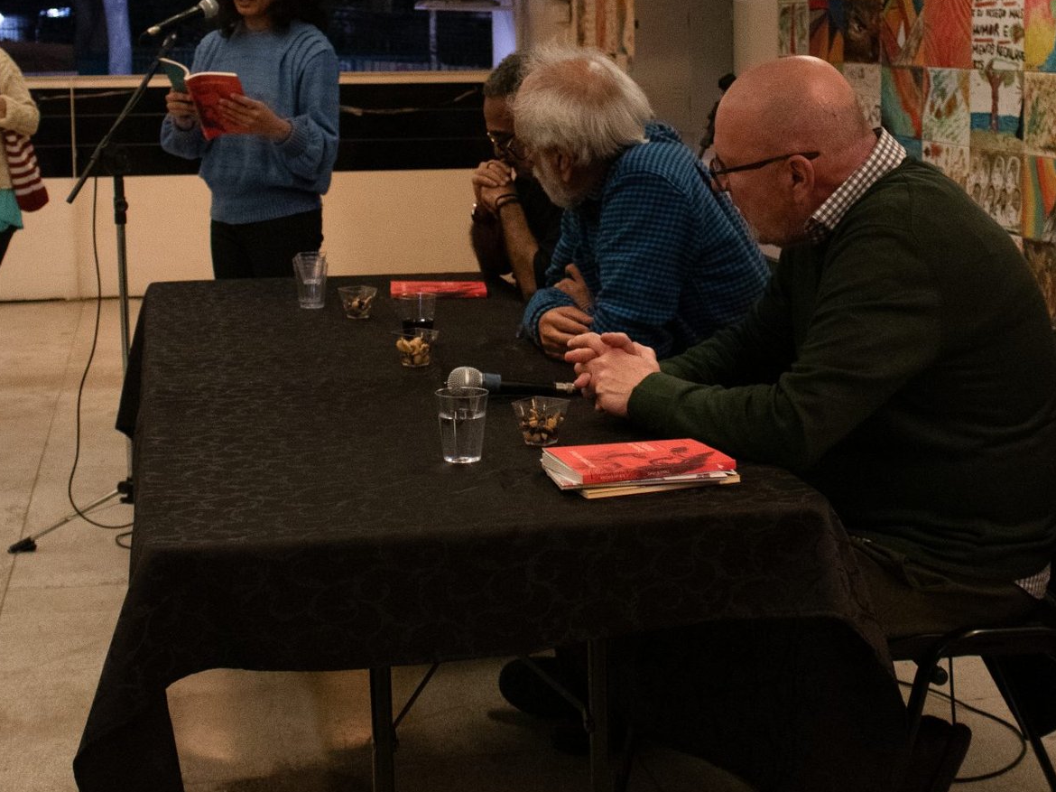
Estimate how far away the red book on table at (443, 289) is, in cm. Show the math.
Endpoints: (389, 288), (487, 289)
Physical size ≈ 24.9 cm
Size in the image = √((487 − 389)² + (289 − 288)²) = 98 px
Focal length ≈ 1580 px
Depth = focal length × physical size ÷ size in the image = 1580 × 24.9 ÷ 98 = 401.4 cm
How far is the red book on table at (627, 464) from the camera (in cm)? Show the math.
Endpoints: (545, 473), (735, 460)
Physical size ≈ 27.6 cm
Size in the image = √((735 − 545)² + (473 − 460)²) = 190 px
Depth = focal length × physical size ÷ size in the image = 1580 × 27.6 ÷ 190 = 229.5 cm
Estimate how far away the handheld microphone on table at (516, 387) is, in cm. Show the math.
Endpoints: (448, 376), (575, 395)
Physical size ≈ 23.2 cm
Size in the image = √((575 − 448)² + (395 − 376)²) = 128 px
Depth = focal length × physical size ÷ size in the image = 1580 × 23.2 ÷ 128 = 286.4 cm
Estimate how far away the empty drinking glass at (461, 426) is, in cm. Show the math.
Endpoints: (461, 389), (461, 465)
Physical size ≈ 11.5 cm
Size in the image = 465 − 389 = 76 px
Depth = focal length × physical size ÷ size in the image = 1580 × 11.5 ÷ 76 = 239.1 cm
